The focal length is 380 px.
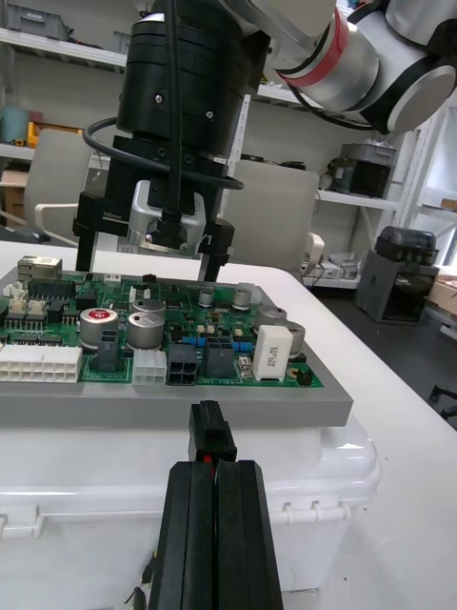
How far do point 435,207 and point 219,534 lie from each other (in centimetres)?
316.6

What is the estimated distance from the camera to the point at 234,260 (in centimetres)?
187.0

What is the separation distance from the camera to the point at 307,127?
2.751m

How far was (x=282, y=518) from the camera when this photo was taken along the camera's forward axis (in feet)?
0.569

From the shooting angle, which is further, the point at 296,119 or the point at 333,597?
the point at 296,119

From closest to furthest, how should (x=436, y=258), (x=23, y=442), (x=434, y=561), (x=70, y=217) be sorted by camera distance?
(x=23, y=442) < (x=434, y=561) < (x=70, y=217) < (x=436, y=258)

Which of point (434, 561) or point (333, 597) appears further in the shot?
point (434, 561)

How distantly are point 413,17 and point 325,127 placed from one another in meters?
2.724

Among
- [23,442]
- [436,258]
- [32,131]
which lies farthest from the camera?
[436,258]

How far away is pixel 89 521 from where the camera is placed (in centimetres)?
17.7

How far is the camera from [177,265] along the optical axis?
826 millimetres

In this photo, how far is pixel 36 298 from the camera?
223 millimetres

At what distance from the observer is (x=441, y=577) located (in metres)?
0.250

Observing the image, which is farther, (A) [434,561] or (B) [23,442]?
(A) [434,561]

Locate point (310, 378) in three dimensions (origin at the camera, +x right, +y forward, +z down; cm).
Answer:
(3.9, 17.1, 3.5)

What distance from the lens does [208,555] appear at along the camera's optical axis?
78mm

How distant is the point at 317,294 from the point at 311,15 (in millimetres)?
2675

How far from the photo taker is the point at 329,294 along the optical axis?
290.8cm

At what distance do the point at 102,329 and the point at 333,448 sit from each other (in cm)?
12.8

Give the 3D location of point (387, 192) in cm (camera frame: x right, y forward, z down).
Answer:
(119.3, 272.5, -81.9)

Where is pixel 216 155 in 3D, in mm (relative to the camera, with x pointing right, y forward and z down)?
(-6, 268, -106)

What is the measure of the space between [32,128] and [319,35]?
8.060 ft

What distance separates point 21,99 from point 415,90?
2725 millimetres
